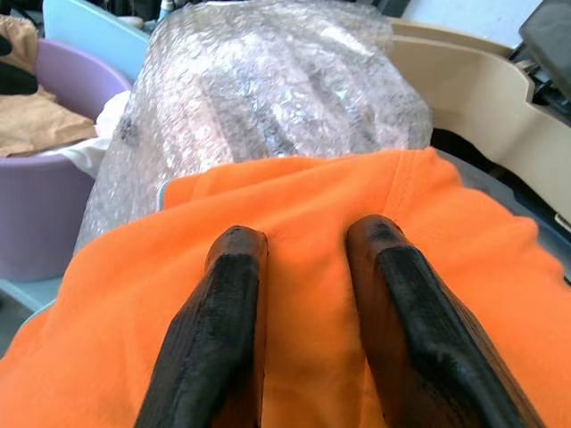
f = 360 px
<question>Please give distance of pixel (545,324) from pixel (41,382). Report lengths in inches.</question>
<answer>about 4.9 in</answer>
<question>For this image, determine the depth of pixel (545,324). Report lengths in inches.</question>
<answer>about 3.6 in</answer>
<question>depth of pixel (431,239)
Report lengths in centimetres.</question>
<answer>about 10.9 cm</answer>
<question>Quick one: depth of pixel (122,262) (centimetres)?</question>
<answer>about 10.6 cm</answer>
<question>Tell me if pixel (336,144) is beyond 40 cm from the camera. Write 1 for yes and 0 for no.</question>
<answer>0</answer>
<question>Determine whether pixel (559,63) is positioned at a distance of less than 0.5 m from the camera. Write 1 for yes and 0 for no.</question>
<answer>1</answer>
